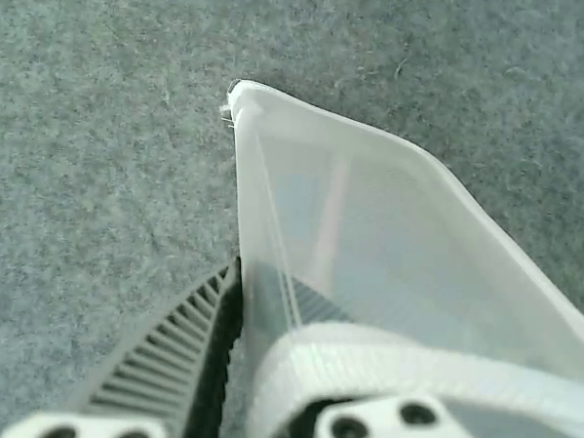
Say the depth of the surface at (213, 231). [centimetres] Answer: ~25.6 centimetres
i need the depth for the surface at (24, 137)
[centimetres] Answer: ~23.9 centimetres
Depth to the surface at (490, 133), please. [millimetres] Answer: ~270 millimetres
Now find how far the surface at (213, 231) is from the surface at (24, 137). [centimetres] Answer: ~11.2 centimetres
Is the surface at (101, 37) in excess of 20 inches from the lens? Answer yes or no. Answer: No
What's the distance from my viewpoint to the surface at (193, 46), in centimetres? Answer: ~24.8 centimetres
